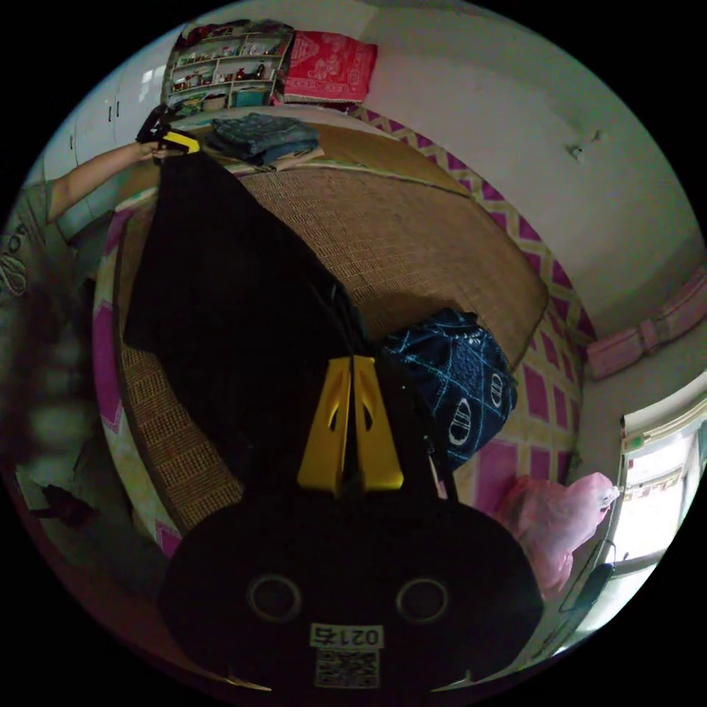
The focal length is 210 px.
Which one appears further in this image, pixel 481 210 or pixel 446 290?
pixel 481 210

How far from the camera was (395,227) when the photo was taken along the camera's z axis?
0.738 m

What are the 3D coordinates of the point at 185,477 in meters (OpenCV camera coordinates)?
(-0.289, 0.214, 0.267)

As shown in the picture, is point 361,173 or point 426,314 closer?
point 426,314

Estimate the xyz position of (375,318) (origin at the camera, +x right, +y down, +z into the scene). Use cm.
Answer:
(7.3, -10.1, 52.8)

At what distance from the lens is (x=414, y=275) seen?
2.138ft

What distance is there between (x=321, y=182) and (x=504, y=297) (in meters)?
1.031

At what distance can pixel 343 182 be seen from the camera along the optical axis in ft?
2.543

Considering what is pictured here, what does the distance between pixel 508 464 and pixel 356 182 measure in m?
1.334

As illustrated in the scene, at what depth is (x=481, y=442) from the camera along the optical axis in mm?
423

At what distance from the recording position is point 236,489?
0.297 metres

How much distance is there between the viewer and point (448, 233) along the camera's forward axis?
891 mm

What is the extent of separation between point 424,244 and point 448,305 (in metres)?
0.312

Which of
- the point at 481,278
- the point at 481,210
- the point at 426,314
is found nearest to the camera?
the point at 426,314

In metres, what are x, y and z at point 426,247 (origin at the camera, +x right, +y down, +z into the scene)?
(0.321, -0.449, 0.752)

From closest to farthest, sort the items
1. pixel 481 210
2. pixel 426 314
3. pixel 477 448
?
pixel 477 448 → pixel 426 314 → pixel 481 210

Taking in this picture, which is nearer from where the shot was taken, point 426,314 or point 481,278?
point 426,314

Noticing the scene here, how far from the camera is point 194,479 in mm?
273

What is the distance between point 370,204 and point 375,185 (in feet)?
0.794

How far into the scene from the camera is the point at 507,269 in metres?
1.031

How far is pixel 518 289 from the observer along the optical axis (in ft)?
3.240

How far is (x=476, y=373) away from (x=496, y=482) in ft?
1.149

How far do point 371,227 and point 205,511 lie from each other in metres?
0.931
